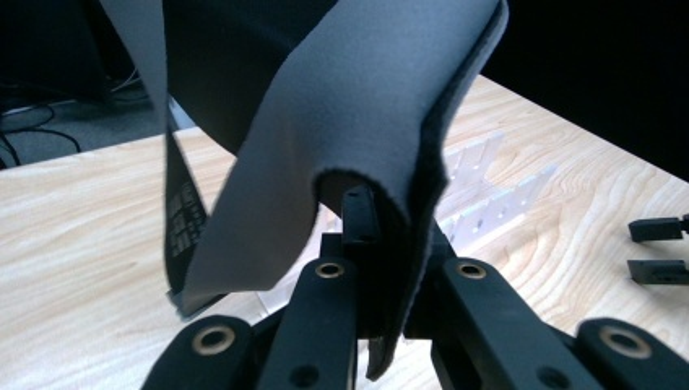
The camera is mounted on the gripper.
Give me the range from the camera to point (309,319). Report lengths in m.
Looking through the camera, point (309,319) is about 0.061 metres away.

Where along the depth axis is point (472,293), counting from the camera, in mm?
Seen from the camera, point (472,293) lies at a depth of 68 millimetres.

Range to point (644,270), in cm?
From the viewpoint of this photo, point (644,270) is 36.4 centimetres away.

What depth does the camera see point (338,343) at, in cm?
Point (338,343) appears at a camera distance of 5.6 centimetres.

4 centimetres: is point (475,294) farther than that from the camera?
yes

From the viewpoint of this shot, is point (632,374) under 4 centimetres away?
no

